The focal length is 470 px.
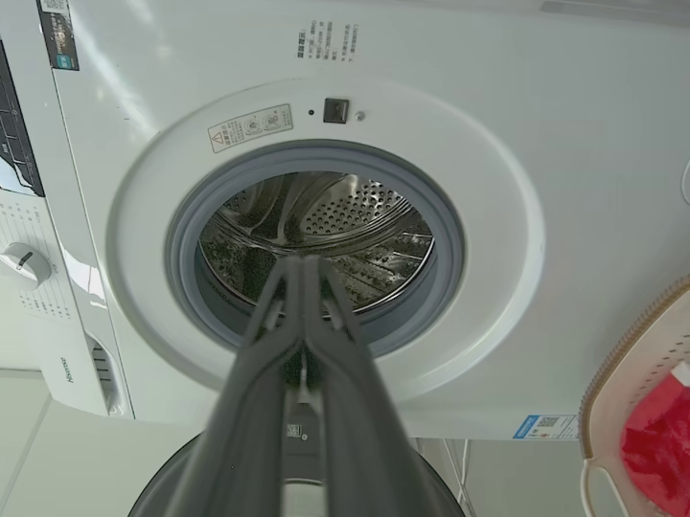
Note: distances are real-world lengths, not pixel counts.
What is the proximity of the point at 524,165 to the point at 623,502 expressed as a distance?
398mm

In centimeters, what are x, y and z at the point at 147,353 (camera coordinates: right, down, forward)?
(-25.7, 12.4, 59.7)

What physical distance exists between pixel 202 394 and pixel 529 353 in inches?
17.38

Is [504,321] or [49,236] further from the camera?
[504,321]

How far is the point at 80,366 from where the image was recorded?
61.0 cm

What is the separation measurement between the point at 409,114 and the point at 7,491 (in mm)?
1422

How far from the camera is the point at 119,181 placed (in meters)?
0.435

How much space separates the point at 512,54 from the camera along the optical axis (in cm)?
39.3

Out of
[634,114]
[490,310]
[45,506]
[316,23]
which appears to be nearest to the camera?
[316,23]

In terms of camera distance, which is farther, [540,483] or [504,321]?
[540,483]

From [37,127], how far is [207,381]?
394 mm

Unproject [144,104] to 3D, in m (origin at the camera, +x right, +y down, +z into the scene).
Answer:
(-0.173, -0.133, 0.389)

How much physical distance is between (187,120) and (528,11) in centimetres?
29.3

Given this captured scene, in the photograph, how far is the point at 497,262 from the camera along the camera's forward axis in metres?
0.559

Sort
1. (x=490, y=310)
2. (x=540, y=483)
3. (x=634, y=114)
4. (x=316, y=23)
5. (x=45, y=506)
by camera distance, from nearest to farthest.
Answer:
(x=316, y=23)
(x=634, y=114)
(x=490, y=310)
(x=540, y=483)
(x=45, y=506)

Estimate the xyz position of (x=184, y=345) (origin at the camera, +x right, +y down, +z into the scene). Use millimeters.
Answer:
(-215, 116, 619)

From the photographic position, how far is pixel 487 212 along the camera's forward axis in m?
0.514

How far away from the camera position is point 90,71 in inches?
14.50

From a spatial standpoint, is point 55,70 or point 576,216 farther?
point 576,216

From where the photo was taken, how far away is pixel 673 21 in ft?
1.308

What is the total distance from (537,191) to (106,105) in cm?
40.8

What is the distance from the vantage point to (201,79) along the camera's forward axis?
14.98 inches

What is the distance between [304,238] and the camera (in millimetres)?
959
